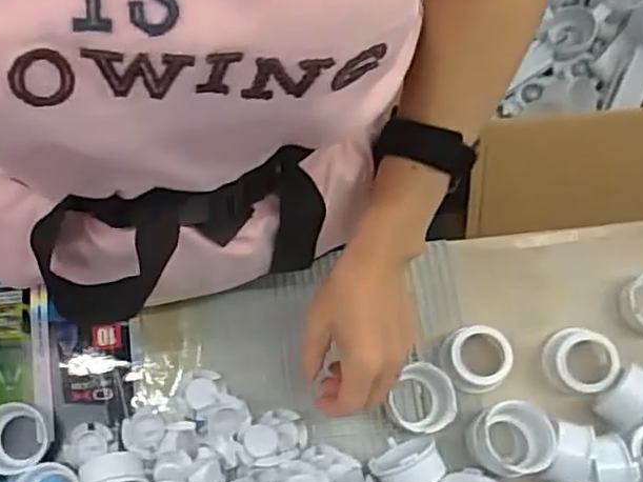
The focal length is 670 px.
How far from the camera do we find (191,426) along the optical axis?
0.52 metres

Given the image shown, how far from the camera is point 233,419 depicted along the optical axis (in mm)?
521

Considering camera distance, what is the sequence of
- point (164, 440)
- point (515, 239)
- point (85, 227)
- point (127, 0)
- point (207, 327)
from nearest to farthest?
1. point (127, 0)
2. point (85, 227)
3. point (164, 440)
4. point (207, 327)
5. point (515, 239)

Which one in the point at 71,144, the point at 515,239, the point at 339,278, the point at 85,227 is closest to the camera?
the point at 71,144

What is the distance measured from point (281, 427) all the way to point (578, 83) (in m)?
0.68

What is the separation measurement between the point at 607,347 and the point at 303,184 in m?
0.30

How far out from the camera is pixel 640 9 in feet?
3.14

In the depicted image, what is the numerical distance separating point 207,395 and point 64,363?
0.400ft

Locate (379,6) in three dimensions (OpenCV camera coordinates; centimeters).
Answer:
(1.8, -7.7, 23.3)

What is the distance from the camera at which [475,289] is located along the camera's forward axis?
64.4cm

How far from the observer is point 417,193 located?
1.434 ft

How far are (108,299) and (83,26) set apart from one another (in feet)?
0.73

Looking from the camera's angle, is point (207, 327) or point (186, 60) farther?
point (207, 327)

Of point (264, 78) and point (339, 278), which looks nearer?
point (264, 78)

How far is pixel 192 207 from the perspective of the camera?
378mm

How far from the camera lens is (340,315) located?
45.0cm

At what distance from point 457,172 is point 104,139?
25.2 cm

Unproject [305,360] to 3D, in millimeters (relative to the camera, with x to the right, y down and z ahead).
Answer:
(-12, 86, 482)

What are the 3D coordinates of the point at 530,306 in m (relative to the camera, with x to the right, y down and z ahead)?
(0.181, 0.059, 0.616)

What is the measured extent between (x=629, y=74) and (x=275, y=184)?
2.331 ft

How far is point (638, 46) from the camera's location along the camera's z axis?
95.0cm

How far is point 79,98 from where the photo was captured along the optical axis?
234mm

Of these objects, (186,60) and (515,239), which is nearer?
(186,60)
